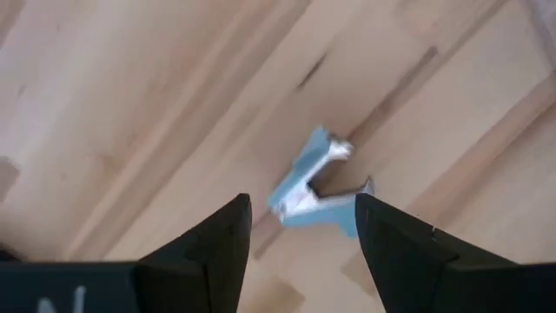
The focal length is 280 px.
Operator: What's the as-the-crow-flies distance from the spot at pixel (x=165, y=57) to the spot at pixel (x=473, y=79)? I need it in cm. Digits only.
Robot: 16.3
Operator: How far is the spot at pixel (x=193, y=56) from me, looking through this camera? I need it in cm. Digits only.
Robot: 15.0
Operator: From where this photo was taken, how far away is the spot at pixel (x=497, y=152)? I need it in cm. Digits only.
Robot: 15.5
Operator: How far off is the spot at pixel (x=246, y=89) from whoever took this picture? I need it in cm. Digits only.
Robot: 15.3
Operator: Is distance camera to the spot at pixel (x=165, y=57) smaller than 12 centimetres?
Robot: No.
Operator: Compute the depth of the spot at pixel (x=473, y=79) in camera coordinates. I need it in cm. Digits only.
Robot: 14.6
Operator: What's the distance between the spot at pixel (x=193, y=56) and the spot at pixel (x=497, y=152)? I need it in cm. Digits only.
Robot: 17.5
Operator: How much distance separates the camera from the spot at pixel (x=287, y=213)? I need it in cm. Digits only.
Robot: 15.7
